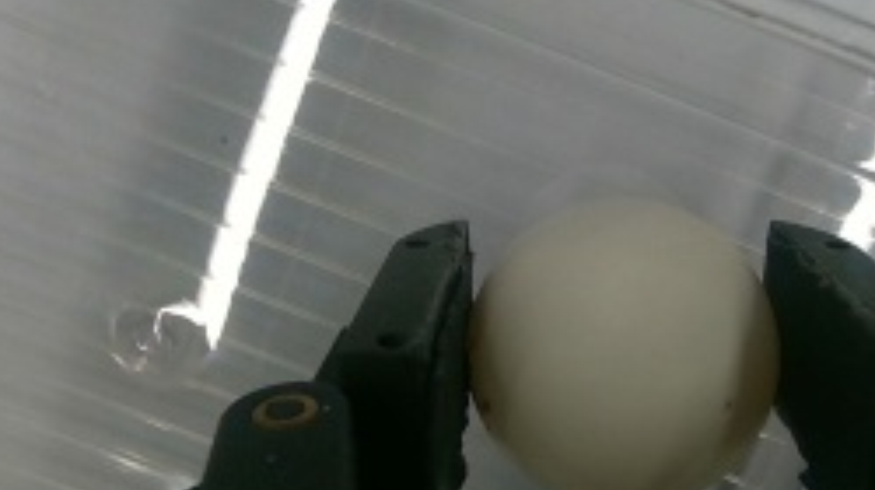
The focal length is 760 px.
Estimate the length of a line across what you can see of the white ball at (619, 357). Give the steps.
Real size ~ 3.6 cm
Edges: (470, 357), (778, 357)
Size in pixels = 778 - 470 = 308 px
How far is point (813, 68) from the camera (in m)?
0.138
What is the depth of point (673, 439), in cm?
7.6
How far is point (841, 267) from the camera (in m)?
0.088
